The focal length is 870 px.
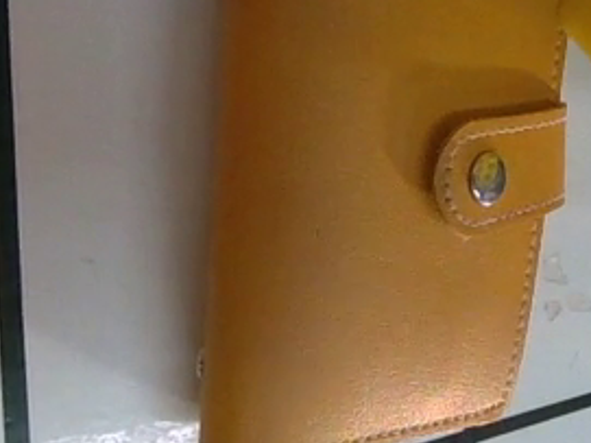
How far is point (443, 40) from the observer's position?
152 mm

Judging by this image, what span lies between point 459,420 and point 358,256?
4.8cm

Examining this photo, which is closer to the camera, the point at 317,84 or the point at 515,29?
the point at 317,84

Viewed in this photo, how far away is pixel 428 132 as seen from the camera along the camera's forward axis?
0.499 ft

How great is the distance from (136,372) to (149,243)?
2.3 centimetres

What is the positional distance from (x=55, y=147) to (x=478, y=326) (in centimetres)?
8.6

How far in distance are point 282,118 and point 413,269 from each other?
3.8cm

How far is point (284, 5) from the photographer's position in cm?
13.9

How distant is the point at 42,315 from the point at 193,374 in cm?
3.0

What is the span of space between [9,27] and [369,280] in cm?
7.1

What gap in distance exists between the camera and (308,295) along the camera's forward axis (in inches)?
5.85

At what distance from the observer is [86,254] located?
5.83 inches

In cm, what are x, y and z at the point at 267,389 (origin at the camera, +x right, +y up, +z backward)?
(-0.5, -2.9, -14.9)

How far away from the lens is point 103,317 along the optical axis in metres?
0.15

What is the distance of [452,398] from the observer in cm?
17.2

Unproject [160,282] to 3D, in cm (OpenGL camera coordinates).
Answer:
(-2.3, -1.1, -15.5)

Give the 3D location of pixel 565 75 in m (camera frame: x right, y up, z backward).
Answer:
(0.065, 0.035, -0.202)

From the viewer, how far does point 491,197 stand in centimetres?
15.8

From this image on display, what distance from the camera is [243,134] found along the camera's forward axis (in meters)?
0.14
